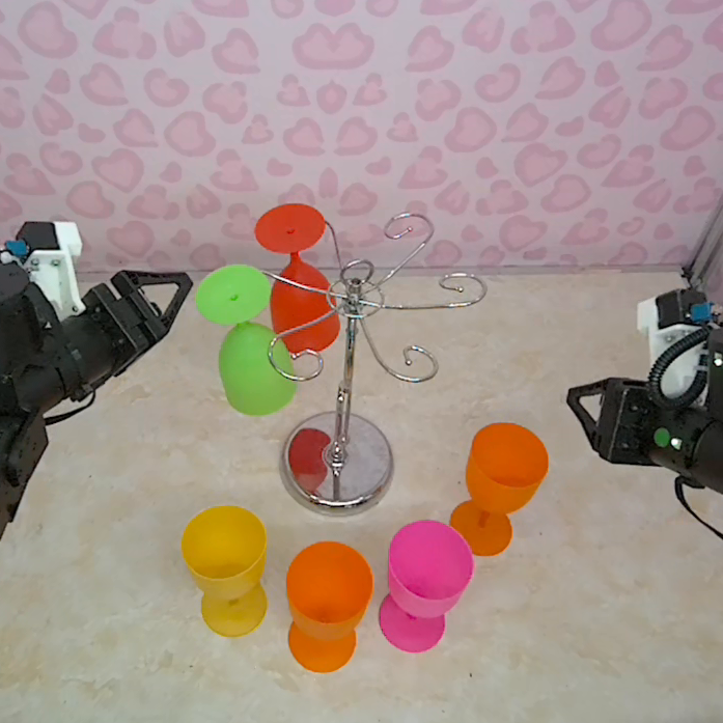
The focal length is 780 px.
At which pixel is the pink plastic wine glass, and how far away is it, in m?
(428, 565), 0.805 m
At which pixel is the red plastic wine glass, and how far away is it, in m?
(309, 318), 0.742 m
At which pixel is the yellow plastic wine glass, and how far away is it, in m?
(226, 557), 0.832 m
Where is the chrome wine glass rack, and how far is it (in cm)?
(327, 456), 100.5 cm
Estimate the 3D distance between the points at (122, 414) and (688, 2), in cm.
88.4
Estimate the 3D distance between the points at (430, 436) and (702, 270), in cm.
56.5
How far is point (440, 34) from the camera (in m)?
0.974
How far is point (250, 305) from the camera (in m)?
0.745
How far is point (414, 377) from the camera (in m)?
0.690
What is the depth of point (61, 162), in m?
1.102
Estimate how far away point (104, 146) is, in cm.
108.6
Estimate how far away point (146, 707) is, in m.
0.828
